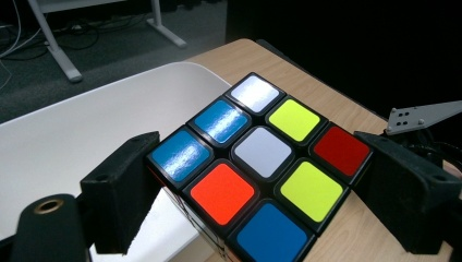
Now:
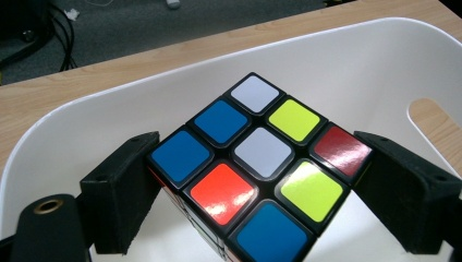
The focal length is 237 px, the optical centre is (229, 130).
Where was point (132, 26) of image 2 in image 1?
[32, 106]
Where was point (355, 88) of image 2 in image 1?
[183, 105]
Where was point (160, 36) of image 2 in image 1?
hidden
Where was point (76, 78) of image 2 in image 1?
out of view
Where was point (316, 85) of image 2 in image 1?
[152, 108]
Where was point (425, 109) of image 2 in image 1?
hidden
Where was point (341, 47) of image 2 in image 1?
[152, 82]
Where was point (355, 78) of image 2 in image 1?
[178, 99]
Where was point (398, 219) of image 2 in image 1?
on the gripper
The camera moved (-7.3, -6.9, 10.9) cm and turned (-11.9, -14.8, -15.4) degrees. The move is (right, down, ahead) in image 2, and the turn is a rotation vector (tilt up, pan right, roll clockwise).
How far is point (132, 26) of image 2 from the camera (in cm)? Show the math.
Match in image 1: (32, 106)
Lens distortion: small
With the camera's turn undone = (32, 106) rotated by (11.9, 14.8, 15.4) degrees = (128, 23)
Disparity in x = 128 - 132 = -4 px, too small to triangulate
Depth by eye ~ 126.1 cm
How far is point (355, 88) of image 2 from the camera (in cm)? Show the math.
Match in image 1: (183, 105)
Lens distortion: small
With the camera's turn undone = (183, 105) rotated by (11.9, 14.8, 15.4) degrees = (259, 51)
Disparity in x = 259 - 355 = -96 px
Pixels from centre = 259 - 229 = 30 px
Depth = (focal length * move right - pixels from centre * move ahead) / disparity = (237 * (-7.3) - 30 * 10.9) / (-96) = (-1730.1 - 327) / (-96) = -2057.1 / (-96) = 21.4 cm
